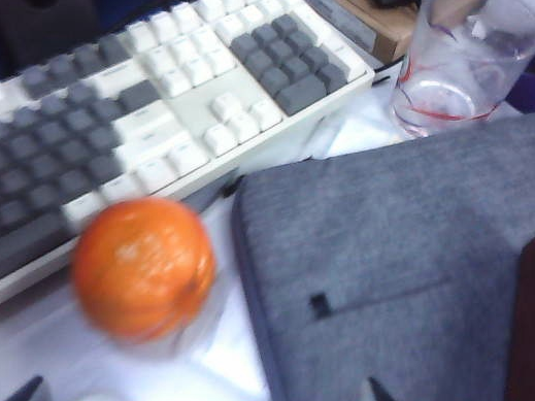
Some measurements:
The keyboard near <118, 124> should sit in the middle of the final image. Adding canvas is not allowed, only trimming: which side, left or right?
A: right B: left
A: right
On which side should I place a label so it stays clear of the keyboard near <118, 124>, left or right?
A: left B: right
B: right
